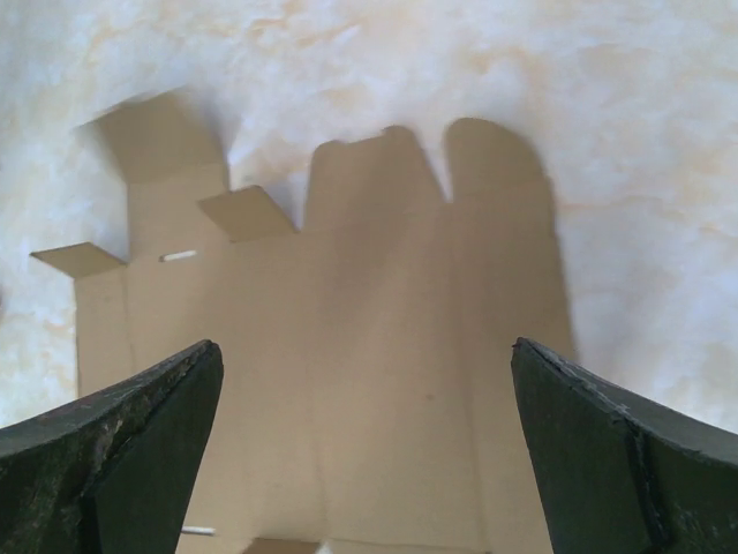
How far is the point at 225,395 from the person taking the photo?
30.9 cm

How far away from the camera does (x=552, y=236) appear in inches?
9.30

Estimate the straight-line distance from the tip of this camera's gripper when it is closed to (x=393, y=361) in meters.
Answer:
0.120

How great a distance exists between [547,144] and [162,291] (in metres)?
0.255

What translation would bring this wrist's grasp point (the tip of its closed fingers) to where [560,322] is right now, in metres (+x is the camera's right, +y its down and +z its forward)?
(0.091, 0.000, 0.084)

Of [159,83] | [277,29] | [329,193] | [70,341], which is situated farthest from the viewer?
[70,341]

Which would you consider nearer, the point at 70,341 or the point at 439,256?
the point at 439,256

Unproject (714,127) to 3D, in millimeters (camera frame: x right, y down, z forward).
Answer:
(150, -65, 211)

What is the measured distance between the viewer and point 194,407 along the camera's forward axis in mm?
126

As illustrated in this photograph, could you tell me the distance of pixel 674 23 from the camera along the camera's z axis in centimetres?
22.0

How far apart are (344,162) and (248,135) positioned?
0.235ft

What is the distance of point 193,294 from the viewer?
1.062ft

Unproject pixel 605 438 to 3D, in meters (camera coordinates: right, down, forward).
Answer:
(0.043, 0.029, 0.089)

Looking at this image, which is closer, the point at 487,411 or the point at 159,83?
the point at 487,411

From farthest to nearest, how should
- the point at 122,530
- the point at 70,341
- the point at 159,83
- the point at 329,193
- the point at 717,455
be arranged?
the point at 70,341, the point at 159,83, the point at 329,193, the point at 122,530, the point at 717,455

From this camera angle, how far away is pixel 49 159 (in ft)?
1.289

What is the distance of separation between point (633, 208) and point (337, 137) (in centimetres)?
16.0

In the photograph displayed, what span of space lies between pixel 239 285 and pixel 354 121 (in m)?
0.120

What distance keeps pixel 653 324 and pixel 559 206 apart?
68mm

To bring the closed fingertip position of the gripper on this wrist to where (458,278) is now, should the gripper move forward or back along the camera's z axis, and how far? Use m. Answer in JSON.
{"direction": "forward", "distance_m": 0.105}

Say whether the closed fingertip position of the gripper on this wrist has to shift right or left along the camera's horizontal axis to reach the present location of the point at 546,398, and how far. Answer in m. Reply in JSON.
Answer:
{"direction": "right", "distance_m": 0.044}

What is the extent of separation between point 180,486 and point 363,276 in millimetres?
171

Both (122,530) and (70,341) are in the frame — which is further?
(70,341)

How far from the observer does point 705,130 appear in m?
0.213

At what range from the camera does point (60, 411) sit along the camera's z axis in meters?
0.090

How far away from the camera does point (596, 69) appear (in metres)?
0.232

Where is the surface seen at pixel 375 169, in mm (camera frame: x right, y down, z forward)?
(4, -60, 276)
